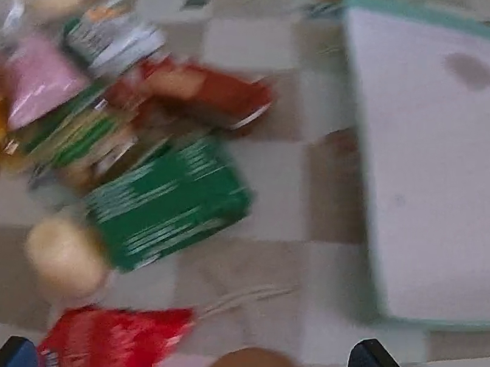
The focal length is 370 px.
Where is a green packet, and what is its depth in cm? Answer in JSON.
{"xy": [185, 195], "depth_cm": 18.0}
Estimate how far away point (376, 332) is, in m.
0.163
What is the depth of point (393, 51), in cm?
22.4
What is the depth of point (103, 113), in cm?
21.5
